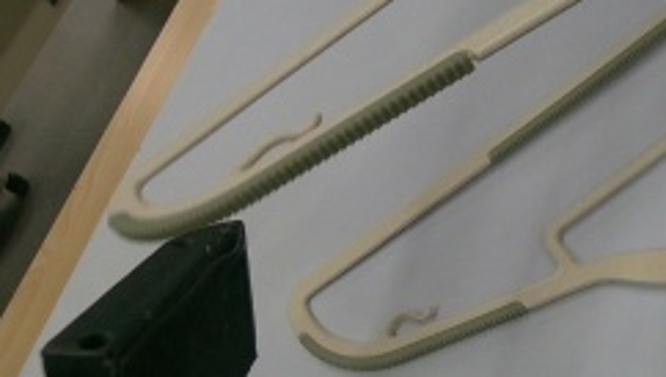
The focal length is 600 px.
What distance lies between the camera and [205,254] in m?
0.09

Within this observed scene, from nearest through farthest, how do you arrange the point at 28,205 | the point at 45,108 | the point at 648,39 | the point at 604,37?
the point at 648,39 → the point at 604,37 → the point at 28,205 → the point at 45,108

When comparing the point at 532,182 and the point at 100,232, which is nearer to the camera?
the point at 532,182

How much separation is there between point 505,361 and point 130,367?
20.8 cm

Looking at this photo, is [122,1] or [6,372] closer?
[6,372]

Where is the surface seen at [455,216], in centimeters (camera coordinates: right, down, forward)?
(6.2, 1.4, 29.3)

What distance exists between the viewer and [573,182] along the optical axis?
26.4cm

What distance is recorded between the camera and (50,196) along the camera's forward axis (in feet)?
5.75

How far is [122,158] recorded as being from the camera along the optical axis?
51.9cm

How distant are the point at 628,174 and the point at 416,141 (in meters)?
0.12

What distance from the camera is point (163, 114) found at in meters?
0.48

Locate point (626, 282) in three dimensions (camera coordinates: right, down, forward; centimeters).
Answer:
(12.1, 3.9, 22.9)

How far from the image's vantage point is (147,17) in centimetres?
193.0

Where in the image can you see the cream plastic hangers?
[617,64]

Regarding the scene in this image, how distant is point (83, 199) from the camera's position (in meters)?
0.52

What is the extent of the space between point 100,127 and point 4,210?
378 millimetres

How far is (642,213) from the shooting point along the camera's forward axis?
0.24m
